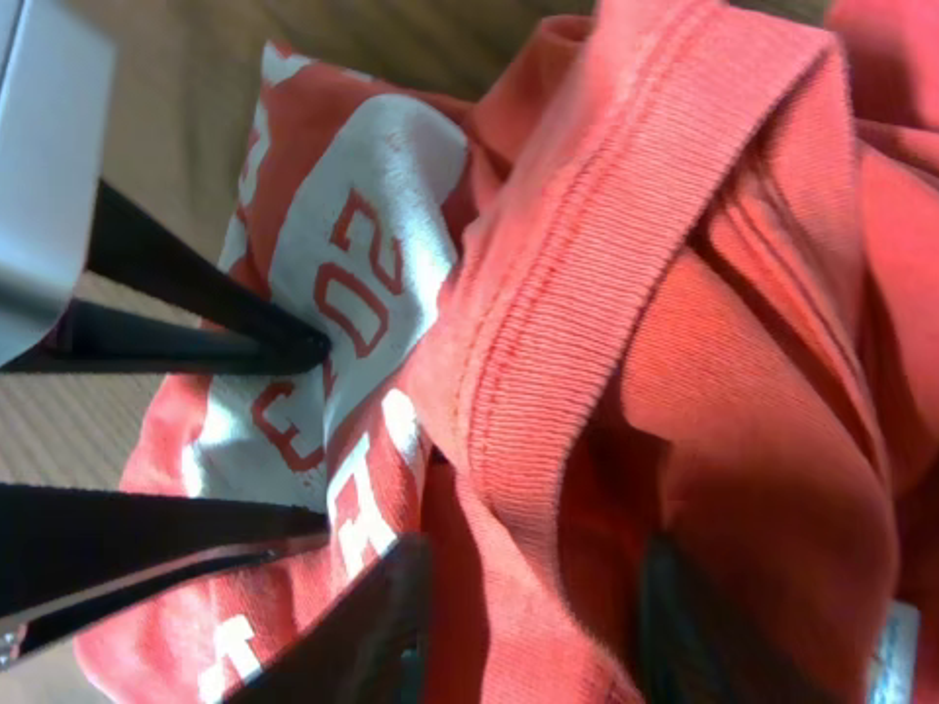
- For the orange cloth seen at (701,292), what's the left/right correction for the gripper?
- 0.9in right
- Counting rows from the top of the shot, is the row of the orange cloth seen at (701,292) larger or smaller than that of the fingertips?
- Smaller
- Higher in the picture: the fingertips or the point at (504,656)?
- The fingertips
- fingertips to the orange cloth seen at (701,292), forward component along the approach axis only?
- Approximately 0.4in
